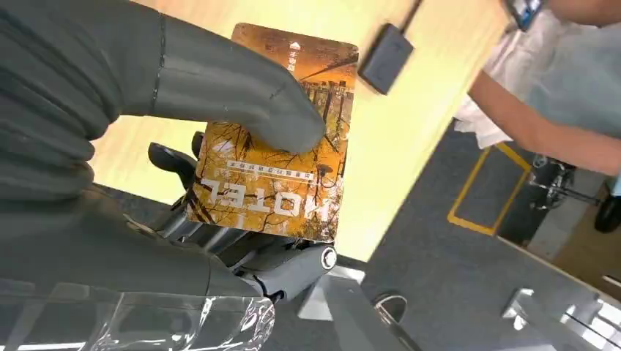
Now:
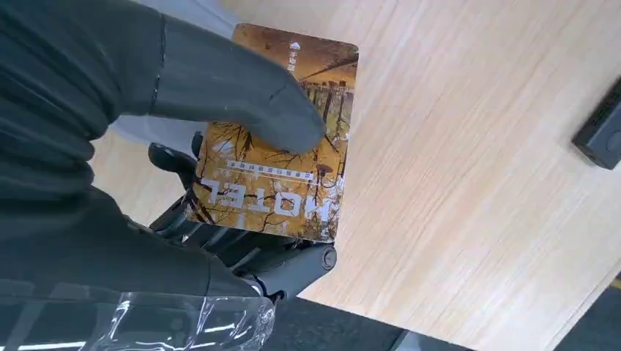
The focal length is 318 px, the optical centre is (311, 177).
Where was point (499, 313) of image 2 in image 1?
hidden
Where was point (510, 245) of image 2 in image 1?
hidden
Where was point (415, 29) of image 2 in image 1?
out of view
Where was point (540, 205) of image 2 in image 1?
hidden
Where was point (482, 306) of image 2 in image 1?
hidden
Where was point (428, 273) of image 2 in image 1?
hidden
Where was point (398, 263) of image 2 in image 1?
hidden
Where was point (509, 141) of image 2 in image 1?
hidden
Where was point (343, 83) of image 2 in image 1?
moved
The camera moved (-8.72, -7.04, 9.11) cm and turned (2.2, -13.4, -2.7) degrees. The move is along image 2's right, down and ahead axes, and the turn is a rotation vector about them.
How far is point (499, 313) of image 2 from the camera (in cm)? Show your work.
Match in image 1: hidden, so can't triangulate
Depth by eye ~ 35.3 cm
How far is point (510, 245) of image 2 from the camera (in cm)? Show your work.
Match in image 1: hidden, so can't triangulate
Depth by eye ~ 32.0 cm
